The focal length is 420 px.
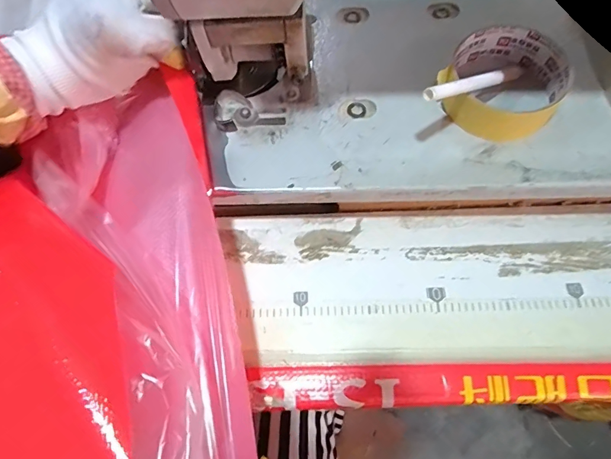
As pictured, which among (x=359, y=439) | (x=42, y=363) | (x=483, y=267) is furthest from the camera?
(x=359, y=439)

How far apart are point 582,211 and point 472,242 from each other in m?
0.094

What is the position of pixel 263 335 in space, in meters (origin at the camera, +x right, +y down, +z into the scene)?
(-0.030, 0.077, 0.308)

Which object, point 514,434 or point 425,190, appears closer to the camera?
point 425,190

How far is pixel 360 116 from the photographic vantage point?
321 millimetres

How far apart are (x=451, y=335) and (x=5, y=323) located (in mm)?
282

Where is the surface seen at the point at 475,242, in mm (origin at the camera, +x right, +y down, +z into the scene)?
(133, 10, 331)

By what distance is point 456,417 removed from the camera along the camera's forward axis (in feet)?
3.096

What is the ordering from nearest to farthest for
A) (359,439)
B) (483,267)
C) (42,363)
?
(42,363)
(483,267)
(359,439)

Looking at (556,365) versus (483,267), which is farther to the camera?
(483,267)

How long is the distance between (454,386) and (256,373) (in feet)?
0.444

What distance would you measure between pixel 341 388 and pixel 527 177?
19.2 cm

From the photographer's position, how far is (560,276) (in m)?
0.317

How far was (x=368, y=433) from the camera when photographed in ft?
2.973

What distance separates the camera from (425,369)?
0.954ft

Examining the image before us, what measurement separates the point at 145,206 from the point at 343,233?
14.9 centimetres

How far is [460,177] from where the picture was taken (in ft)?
0.969

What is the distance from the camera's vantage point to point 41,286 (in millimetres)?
253

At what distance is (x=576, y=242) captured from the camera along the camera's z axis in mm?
327

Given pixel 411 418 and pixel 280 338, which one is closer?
pixel 280 338

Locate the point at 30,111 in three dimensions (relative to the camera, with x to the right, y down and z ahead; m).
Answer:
(-0.173, -0.074, 0.266)

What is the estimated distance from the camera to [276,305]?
31.7cm

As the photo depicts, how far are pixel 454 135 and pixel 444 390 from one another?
0.178 metres
